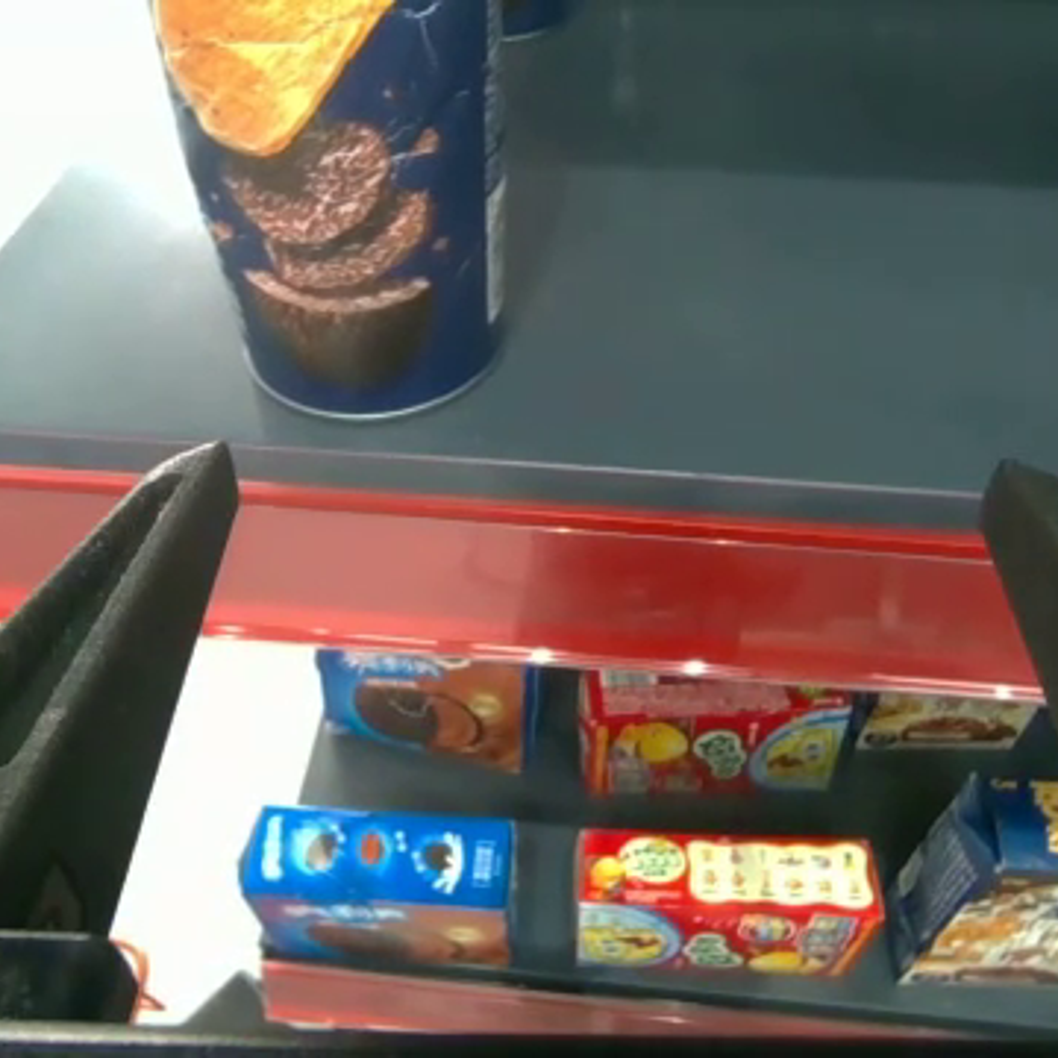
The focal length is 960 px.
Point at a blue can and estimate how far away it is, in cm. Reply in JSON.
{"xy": [339, 121], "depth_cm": 17.3}
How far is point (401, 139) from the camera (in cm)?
17.7
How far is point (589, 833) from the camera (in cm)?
48.5
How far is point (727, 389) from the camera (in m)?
0.23
